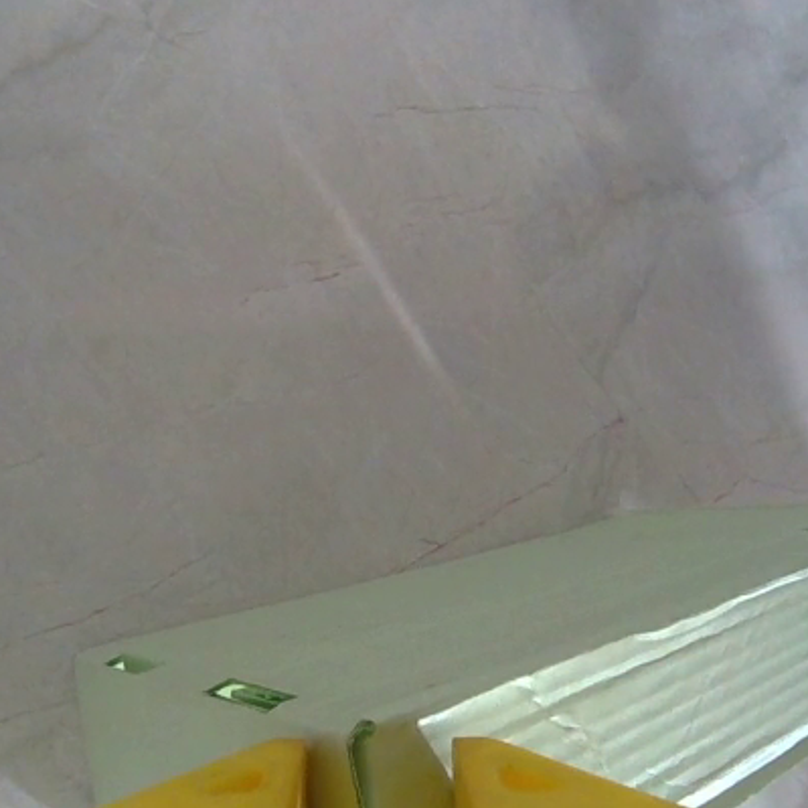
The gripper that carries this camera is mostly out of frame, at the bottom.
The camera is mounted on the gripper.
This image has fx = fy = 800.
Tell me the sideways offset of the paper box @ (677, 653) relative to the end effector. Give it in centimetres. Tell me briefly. About 4.7 centimeters to the right, I think.
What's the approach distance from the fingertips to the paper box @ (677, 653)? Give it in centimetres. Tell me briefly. Approximately 3.1 centimeters.
